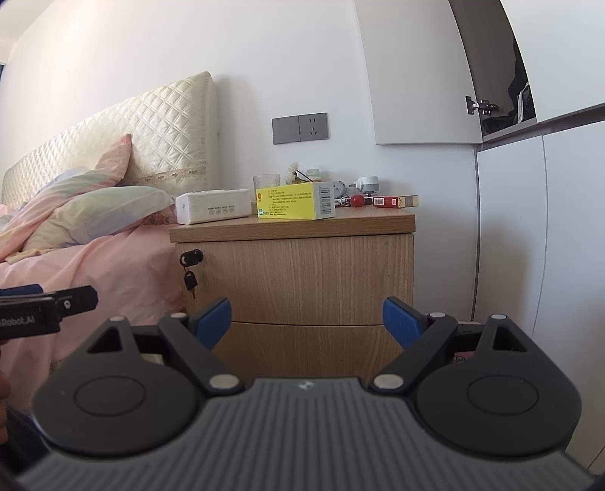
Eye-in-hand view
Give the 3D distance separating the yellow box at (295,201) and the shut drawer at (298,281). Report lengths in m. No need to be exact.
0.12 m

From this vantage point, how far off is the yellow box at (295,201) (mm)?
412 mm

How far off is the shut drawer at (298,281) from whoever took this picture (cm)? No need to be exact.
42 cm

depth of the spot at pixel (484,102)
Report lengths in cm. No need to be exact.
68 cm

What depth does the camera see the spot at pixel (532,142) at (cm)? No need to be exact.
43 cm

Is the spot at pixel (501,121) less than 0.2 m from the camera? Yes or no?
no

